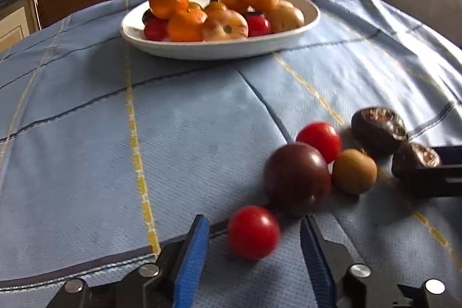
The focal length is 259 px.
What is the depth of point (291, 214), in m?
0.147
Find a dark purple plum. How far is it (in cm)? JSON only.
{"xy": [296, 177], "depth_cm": 12.7}
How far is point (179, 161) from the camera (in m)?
0.171
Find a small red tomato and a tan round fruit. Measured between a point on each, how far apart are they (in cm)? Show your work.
Small red tomato: at (253, 232), depth ≈ 11.7 cm
Tan round fruit: at (354, 171), depth ≈ 14.5 cm
Offset across the image ≈ 6.5 cm
Depth offset = 14.5 − 11.7 = 2.8 cm
Total distance = √(offset across the image² + depth offset²) = √(6.5² + 2.8²) = 7.1 cm
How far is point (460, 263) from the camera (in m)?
0.116
